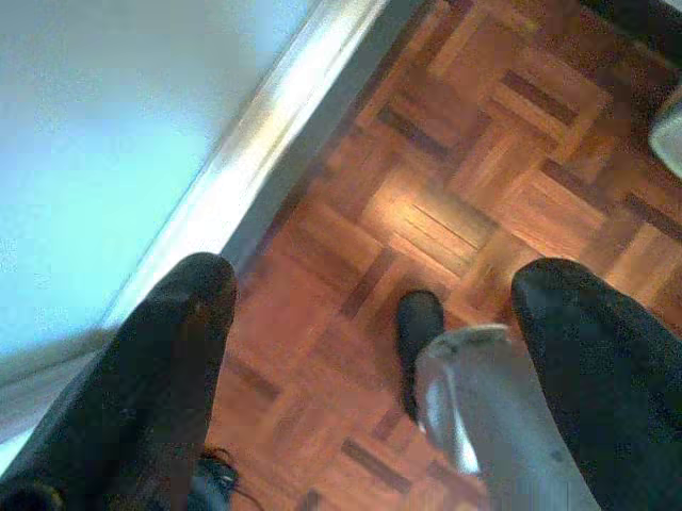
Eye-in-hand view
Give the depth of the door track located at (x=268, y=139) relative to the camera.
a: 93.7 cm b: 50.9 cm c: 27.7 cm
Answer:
b
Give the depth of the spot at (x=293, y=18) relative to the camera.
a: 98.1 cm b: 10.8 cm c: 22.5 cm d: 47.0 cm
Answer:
d
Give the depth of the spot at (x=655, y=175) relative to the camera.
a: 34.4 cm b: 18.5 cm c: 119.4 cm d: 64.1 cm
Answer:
d
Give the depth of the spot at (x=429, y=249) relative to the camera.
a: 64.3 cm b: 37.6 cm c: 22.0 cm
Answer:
a
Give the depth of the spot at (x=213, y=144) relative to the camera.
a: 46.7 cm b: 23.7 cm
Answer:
a
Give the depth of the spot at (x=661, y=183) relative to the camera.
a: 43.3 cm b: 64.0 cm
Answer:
b
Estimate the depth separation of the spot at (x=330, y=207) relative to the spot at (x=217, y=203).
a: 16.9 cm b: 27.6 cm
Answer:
a
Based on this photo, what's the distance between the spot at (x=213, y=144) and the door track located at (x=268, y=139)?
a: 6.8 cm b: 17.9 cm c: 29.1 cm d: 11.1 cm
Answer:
a
